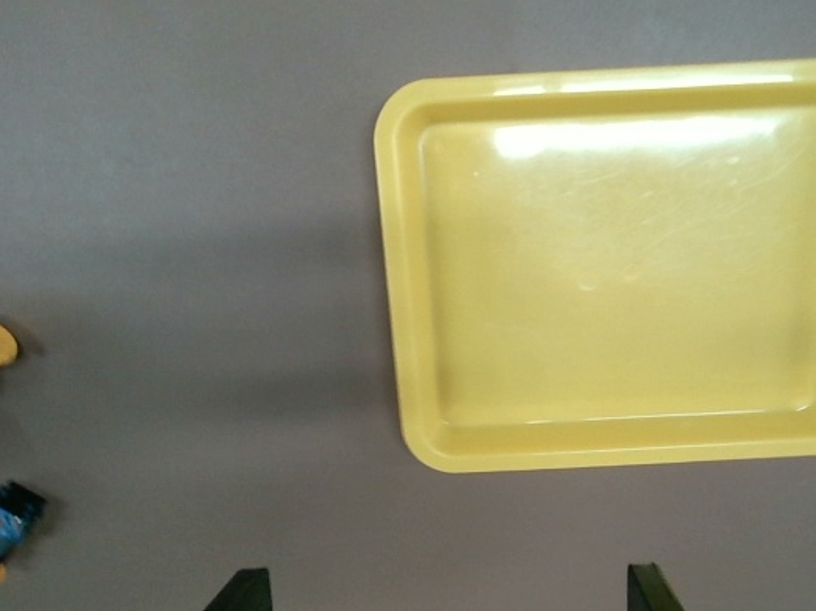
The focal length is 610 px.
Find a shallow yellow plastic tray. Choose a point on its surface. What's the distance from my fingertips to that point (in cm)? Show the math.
Where the fingertips would meet: pixel (449, 575), depth: about 16.4 cm
Shallow yellow plastic tray: pixel (640, 258), depth: about 41.9 cm
Ahead = object depth - fingertip depth = 41.9 - 16.4 = 25.5 cm
Right of the fingertips: about 11.5 cm
Down from the fingertips: about -12.7 cm
Distance = sqrt(ahead^2 + right^2 + down^2) = sqrt(25.5^2 + 11.5^2 + (-12.7)^2) = 30.7 cm
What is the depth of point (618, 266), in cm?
42.1
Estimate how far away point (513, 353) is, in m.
0.440
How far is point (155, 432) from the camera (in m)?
0.457
